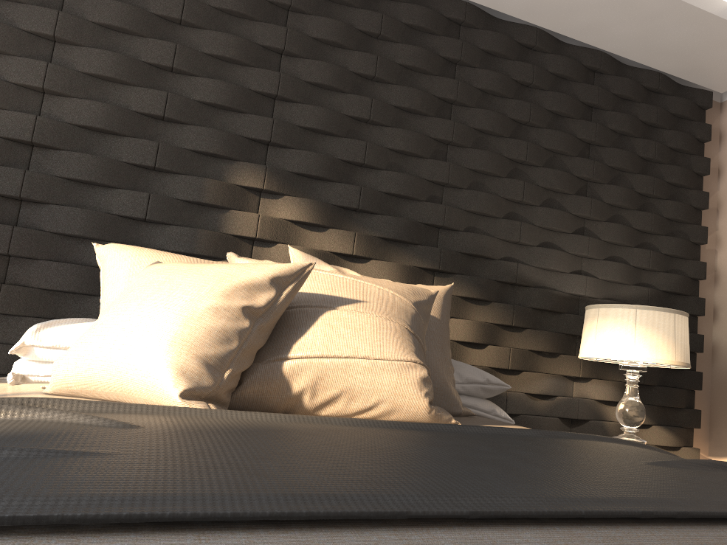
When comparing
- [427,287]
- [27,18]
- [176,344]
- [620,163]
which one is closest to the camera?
[176,344]

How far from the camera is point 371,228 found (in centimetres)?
280

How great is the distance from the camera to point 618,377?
3.15 m

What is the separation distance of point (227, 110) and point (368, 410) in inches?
60.6

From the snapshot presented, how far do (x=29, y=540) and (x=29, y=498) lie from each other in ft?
0.16

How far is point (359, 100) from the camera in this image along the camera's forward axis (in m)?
2.81

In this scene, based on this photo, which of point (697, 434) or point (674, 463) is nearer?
point (674, 463)

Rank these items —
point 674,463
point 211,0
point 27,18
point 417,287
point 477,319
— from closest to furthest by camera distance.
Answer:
1. point 674,463
2. point 417,287
3. point 27,18
4. point 211,0
5. point 477,319

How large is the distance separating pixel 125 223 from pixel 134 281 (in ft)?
3.01

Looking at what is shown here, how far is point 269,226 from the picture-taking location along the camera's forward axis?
2.64 m

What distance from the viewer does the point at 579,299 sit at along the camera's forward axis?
313cm

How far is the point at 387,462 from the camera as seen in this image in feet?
2.97

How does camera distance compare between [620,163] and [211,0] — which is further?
[620,163]

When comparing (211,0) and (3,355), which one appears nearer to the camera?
(3,355)

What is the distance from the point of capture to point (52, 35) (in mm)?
2449

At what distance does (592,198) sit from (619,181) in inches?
8.1

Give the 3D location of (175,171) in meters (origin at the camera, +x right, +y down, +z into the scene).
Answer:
(-0.71, -0.38, 2.55)

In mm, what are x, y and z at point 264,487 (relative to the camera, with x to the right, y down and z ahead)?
(-105, 230, 713)

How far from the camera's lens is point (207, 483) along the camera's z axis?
0.71 meters

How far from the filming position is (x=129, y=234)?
250 centimetres

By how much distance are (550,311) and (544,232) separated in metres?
0.39

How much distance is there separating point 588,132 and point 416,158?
3.19 feet

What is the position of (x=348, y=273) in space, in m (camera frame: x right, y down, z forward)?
(-0.05, 0.00, 2.16)
